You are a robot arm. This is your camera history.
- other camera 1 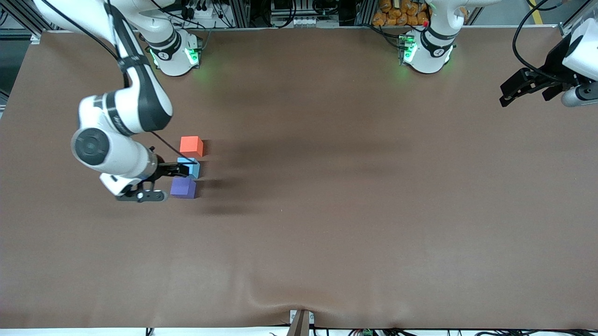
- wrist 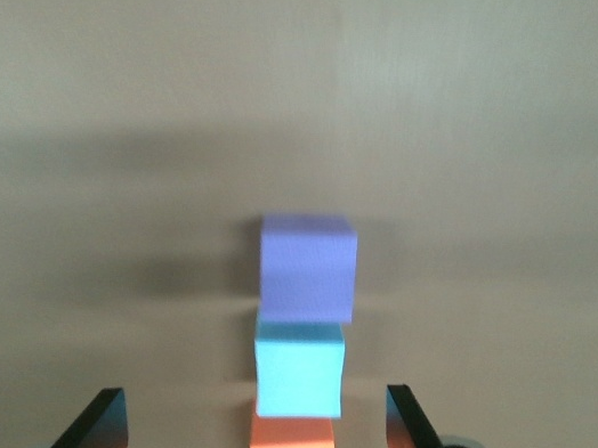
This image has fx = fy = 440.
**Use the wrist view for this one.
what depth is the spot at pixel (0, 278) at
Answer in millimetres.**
Around 335 millimeters.

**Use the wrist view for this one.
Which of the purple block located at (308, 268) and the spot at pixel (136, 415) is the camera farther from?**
The spot at pixel (136, 415).

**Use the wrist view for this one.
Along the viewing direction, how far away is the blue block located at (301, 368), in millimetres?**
Around 306 millimeters.

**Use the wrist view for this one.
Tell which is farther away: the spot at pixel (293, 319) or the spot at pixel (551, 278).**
The spot at pixel (551, 278).

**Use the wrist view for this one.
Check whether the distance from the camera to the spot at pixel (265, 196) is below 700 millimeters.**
Yes.

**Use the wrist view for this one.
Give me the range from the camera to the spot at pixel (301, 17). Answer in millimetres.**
Around 296 millimeters.

